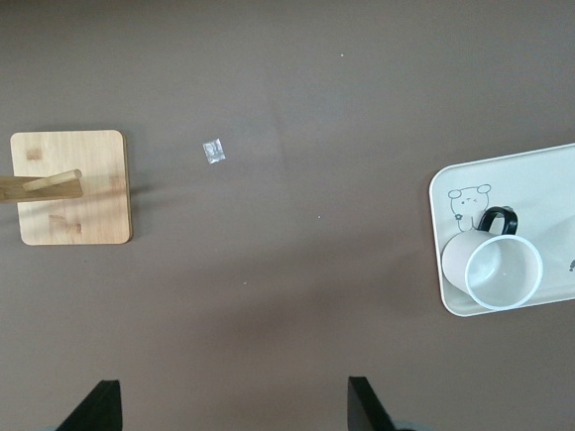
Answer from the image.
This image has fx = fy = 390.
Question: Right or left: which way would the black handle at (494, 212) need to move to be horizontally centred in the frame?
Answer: left

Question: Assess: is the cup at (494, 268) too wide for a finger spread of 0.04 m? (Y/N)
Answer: Y

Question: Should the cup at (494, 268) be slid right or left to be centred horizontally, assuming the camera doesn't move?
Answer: left

